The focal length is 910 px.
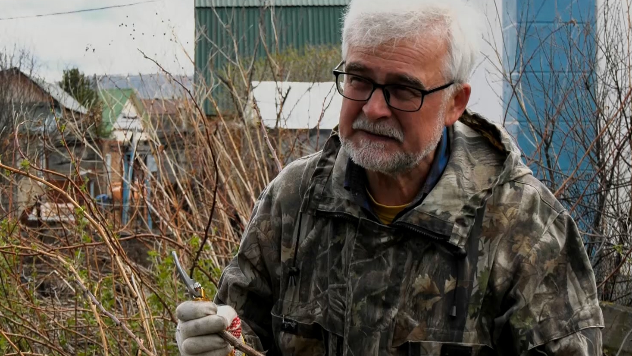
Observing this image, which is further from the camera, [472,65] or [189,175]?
[189,175]

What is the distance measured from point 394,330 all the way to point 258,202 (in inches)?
24.6

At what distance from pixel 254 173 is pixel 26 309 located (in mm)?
1848

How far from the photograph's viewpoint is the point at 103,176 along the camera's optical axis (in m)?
8.32

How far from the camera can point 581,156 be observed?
589 cm

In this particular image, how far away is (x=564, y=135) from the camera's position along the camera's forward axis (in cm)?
608

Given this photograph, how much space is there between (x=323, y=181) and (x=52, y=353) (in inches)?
112

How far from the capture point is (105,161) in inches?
249

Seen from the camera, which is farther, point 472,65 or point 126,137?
point 126,137

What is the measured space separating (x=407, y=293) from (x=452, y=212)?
0.81ft

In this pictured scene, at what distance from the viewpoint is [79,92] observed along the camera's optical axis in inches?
579

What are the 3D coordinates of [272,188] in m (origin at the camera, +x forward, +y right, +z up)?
(2.69, -0.13, -0.03)

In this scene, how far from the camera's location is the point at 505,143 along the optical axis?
2.55m

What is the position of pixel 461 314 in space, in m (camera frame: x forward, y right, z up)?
(2.35, 0.38, -0.35)

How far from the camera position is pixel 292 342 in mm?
2538

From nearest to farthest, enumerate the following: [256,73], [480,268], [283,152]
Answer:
[480,268]
[283,152]
[256,73]

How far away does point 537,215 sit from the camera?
2.39m

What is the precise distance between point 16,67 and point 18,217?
1007 cm

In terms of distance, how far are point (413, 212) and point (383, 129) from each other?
0.77 ft

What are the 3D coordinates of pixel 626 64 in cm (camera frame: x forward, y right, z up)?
(569, 193, 71)

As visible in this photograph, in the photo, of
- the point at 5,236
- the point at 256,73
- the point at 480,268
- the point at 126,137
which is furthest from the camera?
the point at 256,73

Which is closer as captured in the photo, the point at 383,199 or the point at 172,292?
the point at 383,199

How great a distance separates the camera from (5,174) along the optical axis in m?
5.94
